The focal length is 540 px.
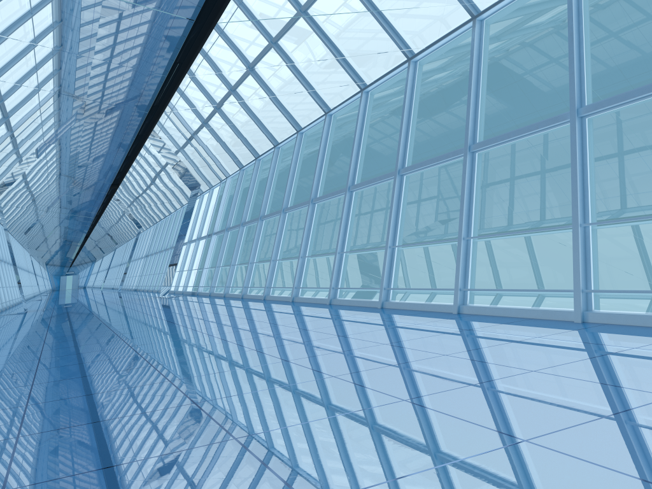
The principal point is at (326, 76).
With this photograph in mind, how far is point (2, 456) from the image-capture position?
2.77m

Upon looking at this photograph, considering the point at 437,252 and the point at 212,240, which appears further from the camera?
the point at 437,252

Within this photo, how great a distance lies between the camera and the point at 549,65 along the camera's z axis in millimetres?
54193

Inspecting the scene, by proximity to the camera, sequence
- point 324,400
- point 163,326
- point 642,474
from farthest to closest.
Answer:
point 163,326, point 324,400, point 642,474

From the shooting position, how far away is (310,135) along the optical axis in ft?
127

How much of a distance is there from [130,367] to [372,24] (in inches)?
205

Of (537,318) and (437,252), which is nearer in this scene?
(537,318)

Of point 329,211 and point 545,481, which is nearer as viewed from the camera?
point 545,481

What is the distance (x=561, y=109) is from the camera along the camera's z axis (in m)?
52.9

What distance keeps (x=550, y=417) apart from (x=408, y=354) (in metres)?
2.09

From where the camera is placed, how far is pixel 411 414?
284 centimetres

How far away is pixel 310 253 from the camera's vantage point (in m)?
31.8

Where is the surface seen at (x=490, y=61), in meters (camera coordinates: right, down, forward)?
(16.01, -1.47, 52.43)

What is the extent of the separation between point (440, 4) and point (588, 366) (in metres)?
5.29

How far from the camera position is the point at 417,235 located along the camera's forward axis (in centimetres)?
3956

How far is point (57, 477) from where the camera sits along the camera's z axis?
2393 mm

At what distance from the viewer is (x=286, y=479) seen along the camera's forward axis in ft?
7.02

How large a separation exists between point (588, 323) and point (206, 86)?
6.16m

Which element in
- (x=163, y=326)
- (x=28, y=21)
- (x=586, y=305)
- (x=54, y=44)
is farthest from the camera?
(x=163, y=326)

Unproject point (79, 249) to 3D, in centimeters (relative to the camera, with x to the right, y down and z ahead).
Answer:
(-2253, 1588, 4936)

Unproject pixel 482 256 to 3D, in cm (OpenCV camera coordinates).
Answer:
(1260, 1448, 4328)

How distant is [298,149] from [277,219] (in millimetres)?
18338

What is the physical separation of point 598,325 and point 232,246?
31.0 meters
